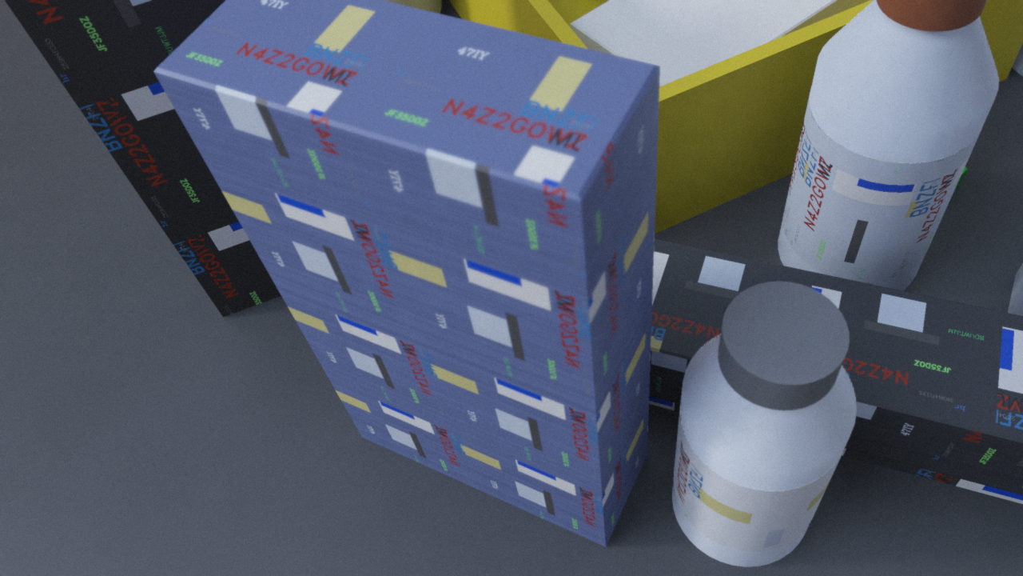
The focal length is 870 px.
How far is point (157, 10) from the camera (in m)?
0.259
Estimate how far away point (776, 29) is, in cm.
38.6
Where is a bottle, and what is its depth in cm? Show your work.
Location: (762, 424)
Opposite edges: (682, 386), (839, 458)
Apparent span = √((839 - 682)² + (458 - 386)²) = 173 px
True span ≈ 4.4 cm
Depth = focal length · true span / apparent span = 870 · 4.4 / 173 = 22.1 cm
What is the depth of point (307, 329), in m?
0.264
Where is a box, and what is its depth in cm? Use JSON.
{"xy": [448, 232], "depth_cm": 18.0}
